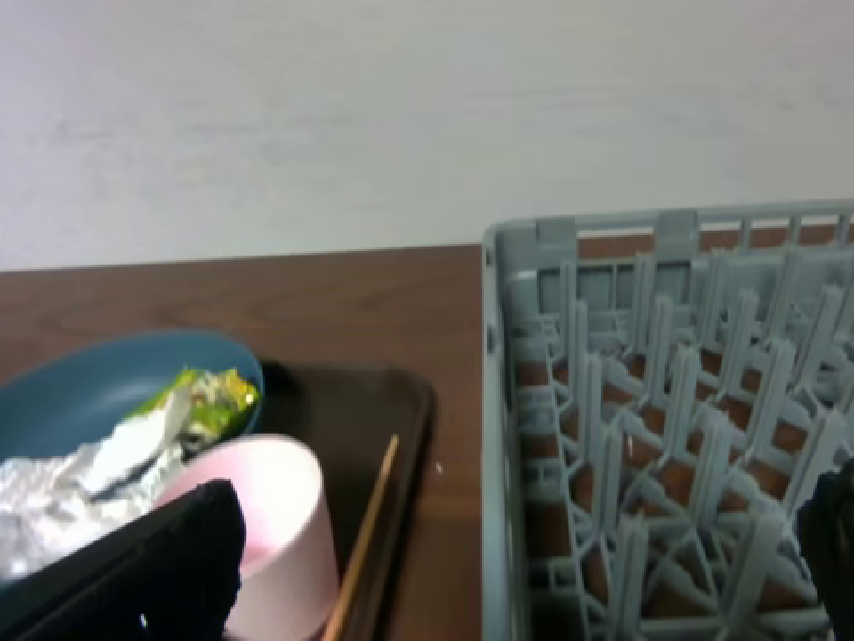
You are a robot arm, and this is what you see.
- If this photo were rotated 180 degrees, would the pinkish-white cup near x=290, y=579 end up left of centre?
- No
- If you push the wooden chopstick near x=342, y=608 sideways from its right side, as seen from the camera, does it move away from the gripper or toward the gripper?
- Away from the gripper
- Which way should the gripper move sideways to back away from the pinkish-white cup near x=290, y=579, left or right, from the camera's view?
- Right
- With the camera's rightward direction counted as positive, is the sideways correction the gripper needs to line up with the wooden chopstick near x=342, y=608 negative or positive?
- Negative
